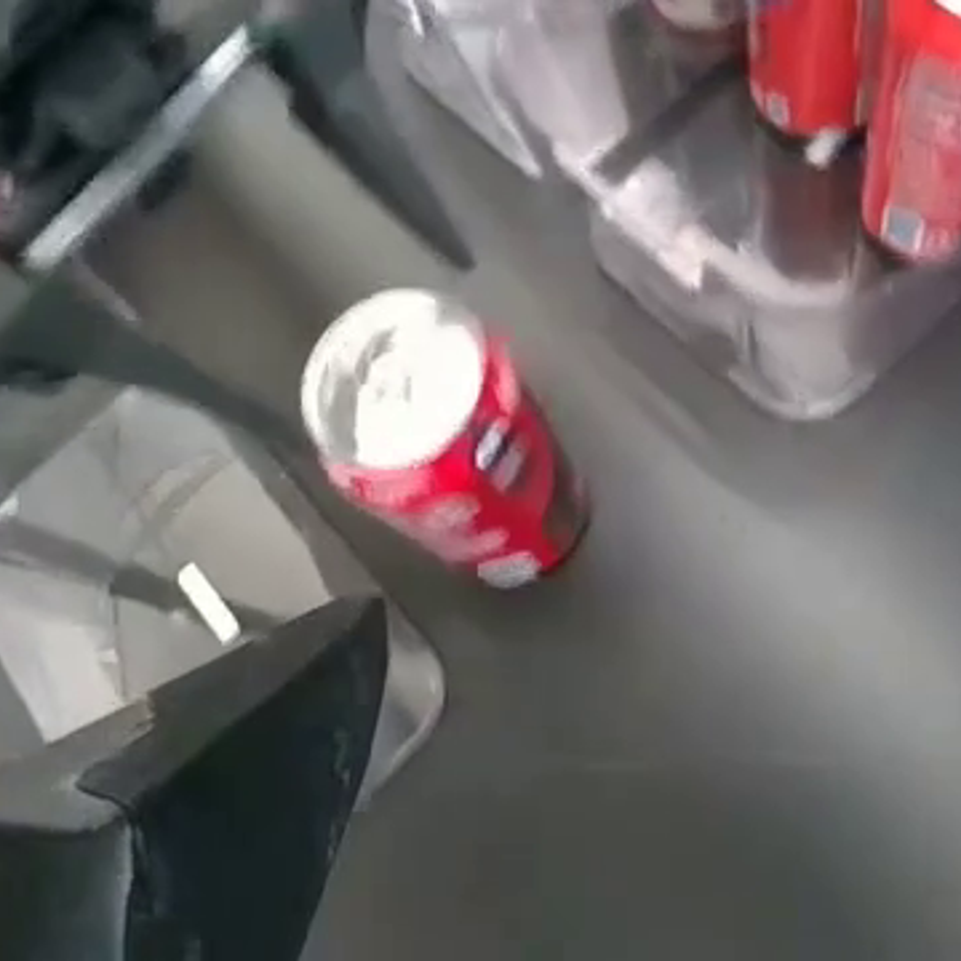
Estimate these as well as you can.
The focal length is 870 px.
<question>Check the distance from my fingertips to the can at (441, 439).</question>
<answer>14.2 centimeters</answer>
